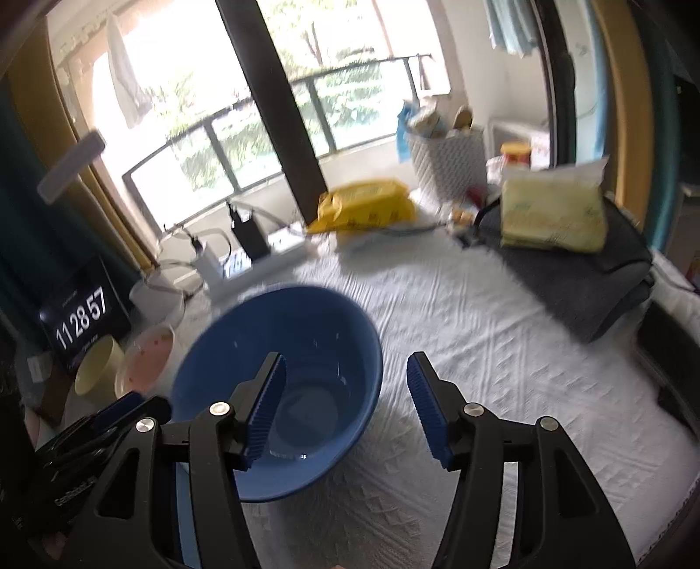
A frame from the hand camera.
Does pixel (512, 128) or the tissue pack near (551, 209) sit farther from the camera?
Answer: Pixel (512, 128).
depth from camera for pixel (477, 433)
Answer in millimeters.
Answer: 62 mm.
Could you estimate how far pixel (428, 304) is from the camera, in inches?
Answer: 10.4 in.
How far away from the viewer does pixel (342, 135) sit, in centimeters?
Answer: 173.9 cm.
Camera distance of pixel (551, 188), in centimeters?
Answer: 19.0 cm.
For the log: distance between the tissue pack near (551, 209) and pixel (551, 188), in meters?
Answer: 0.022 m.
